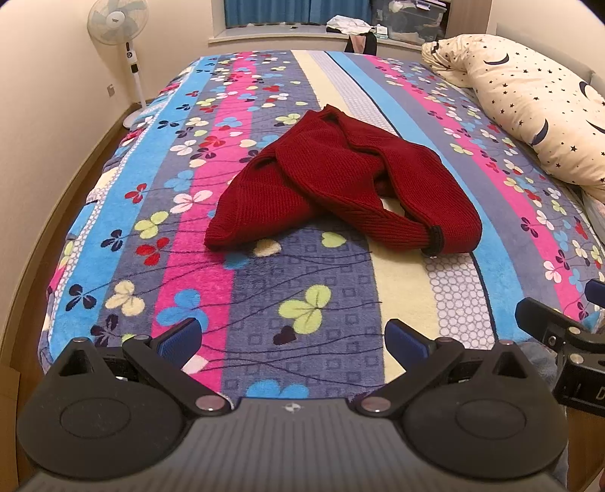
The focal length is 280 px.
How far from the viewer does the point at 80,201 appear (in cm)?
124.0

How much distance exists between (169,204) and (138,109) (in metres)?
1.999

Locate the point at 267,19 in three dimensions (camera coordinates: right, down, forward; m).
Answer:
(-0.243, -2.146, 1.915)

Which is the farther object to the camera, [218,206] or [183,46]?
[183,46]

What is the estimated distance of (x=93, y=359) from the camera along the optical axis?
0.069 m

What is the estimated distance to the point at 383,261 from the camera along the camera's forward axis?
42.7 centimetres

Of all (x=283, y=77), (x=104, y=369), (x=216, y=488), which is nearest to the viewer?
(x=216, y=488)

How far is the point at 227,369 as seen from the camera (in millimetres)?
329

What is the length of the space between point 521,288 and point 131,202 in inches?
31.15

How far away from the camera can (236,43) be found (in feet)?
5.360

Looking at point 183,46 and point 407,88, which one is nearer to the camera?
point 407,88

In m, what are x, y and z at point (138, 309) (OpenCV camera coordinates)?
(-0.230, 0.083, 0.364)

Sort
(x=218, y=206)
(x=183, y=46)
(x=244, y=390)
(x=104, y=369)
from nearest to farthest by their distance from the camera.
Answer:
1. (x=104, y=369)
2. (x=244, y=390)
3. (x=218, y=206)
4. (x=183, y=46)

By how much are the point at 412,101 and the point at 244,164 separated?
2.498ft

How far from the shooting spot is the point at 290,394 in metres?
0.313

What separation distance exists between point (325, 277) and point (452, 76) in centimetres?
152.7

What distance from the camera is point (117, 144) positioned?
158.9 centimetres

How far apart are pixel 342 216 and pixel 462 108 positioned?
1.008 metres

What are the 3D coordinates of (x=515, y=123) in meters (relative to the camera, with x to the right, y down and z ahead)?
(0.851, -0.498, 0.742)

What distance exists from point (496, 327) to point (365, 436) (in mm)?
449

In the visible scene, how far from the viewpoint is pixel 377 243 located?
1.466 ft

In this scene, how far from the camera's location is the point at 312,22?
1930 millimetres
